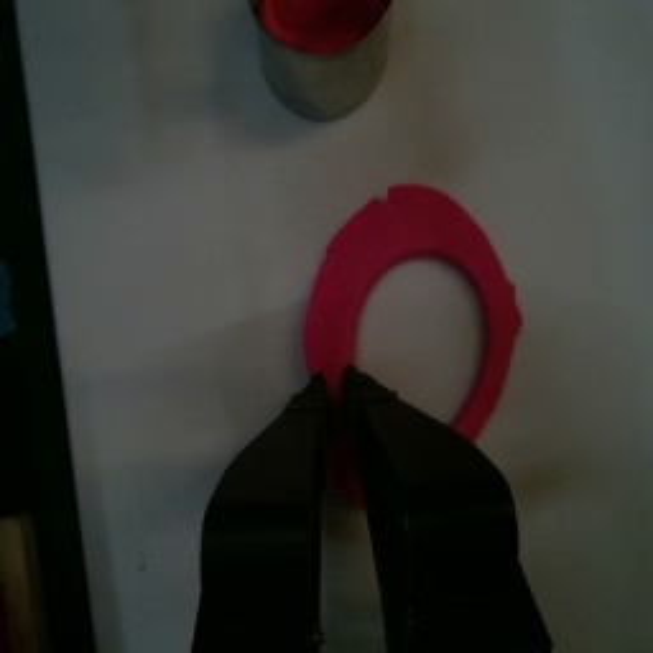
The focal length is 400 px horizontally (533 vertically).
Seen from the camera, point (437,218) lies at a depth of 15.3 centimeters.
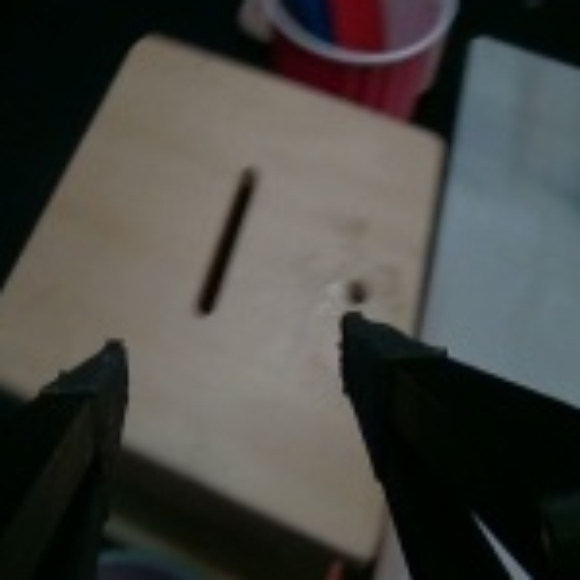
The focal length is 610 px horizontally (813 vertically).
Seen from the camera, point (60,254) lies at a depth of 25.5 centimeters.
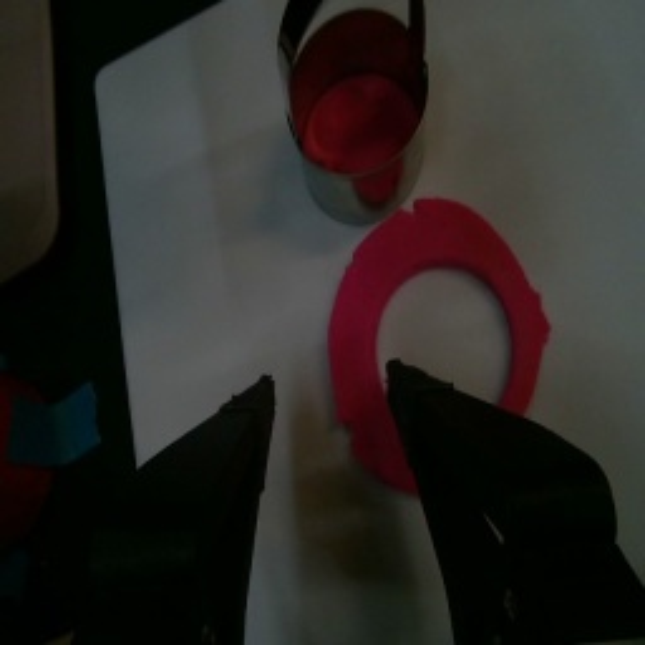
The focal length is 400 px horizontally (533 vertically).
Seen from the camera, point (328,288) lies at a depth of 17.5 centimeters.
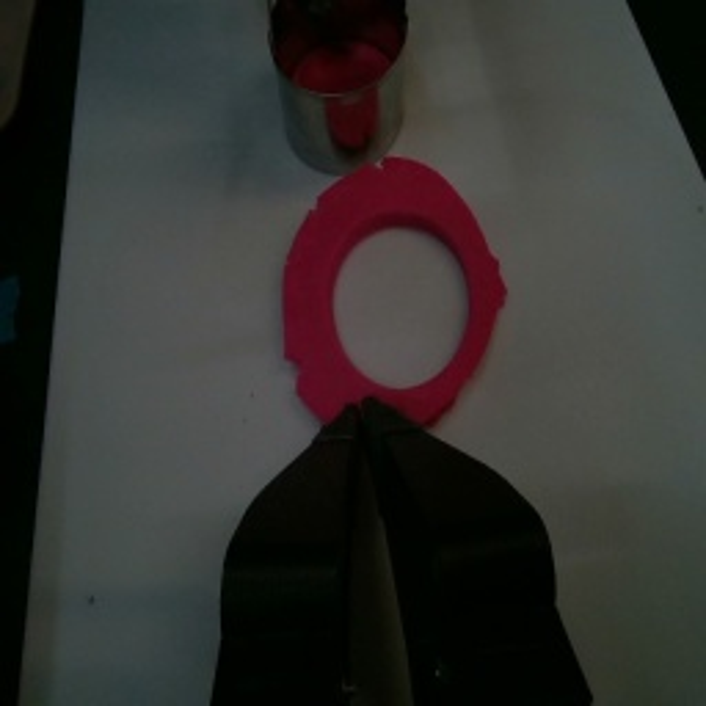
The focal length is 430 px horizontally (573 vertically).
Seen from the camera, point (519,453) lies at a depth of 15.1 centimeters.
